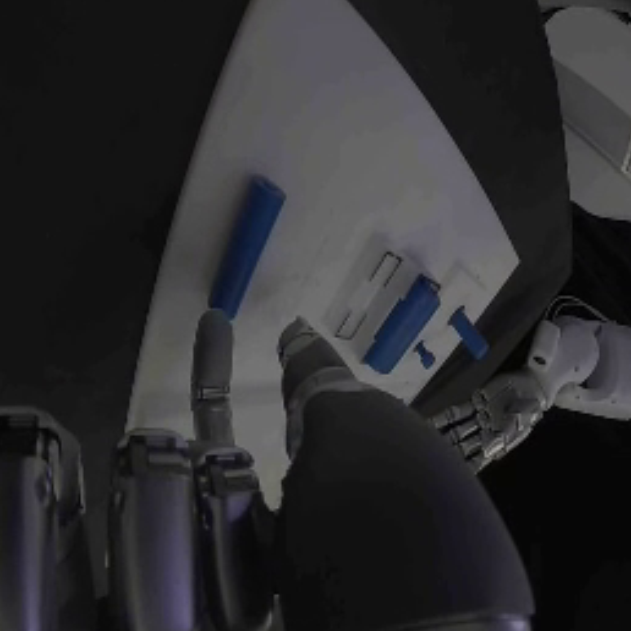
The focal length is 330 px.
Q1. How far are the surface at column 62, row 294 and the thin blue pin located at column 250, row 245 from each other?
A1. 78 millimetres

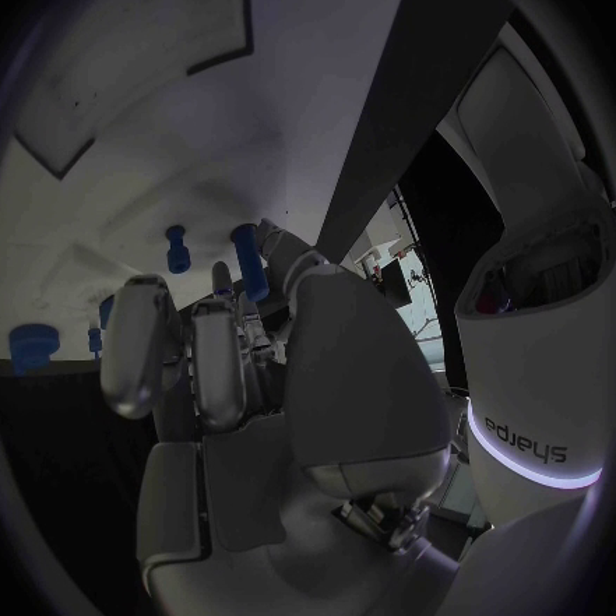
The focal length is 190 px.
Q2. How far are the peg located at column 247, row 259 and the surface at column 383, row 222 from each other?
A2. 1697 millimetres

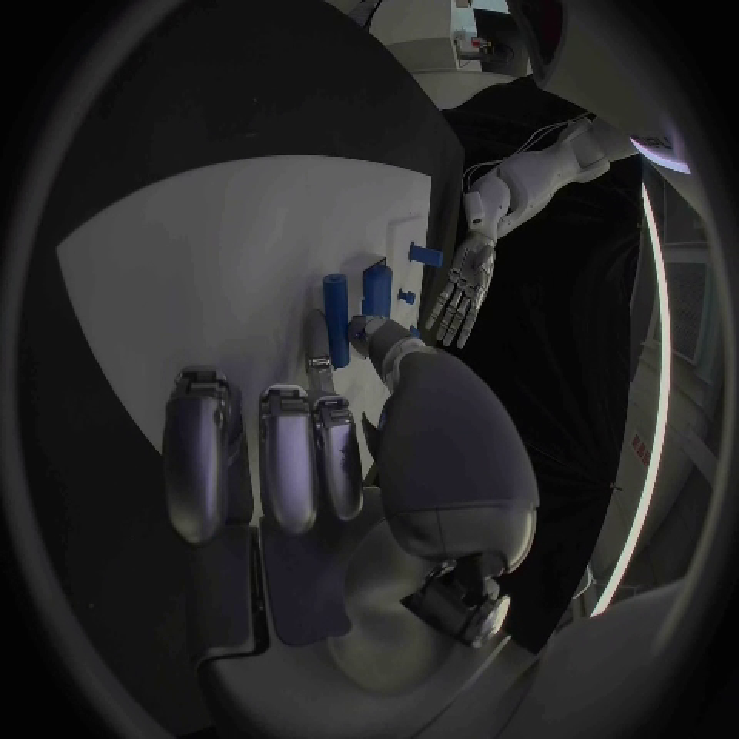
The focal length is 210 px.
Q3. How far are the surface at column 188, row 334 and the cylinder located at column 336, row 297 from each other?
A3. 82 millimetres

